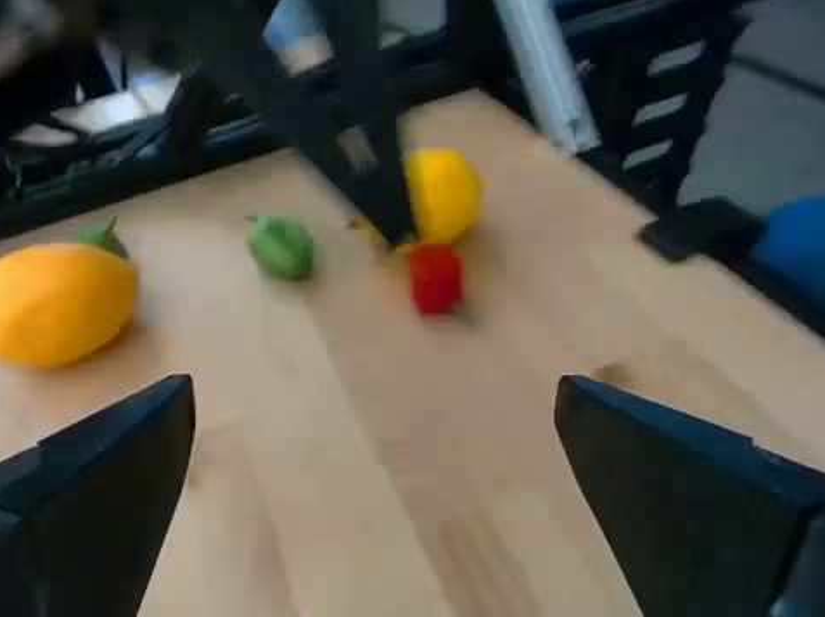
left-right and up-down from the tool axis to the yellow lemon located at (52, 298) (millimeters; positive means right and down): [-135, 24]
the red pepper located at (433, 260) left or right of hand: right
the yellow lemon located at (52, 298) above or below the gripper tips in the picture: above
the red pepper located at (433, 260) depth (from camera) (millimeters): 262
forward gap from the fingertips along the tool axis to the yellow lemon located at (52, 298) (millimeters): 139
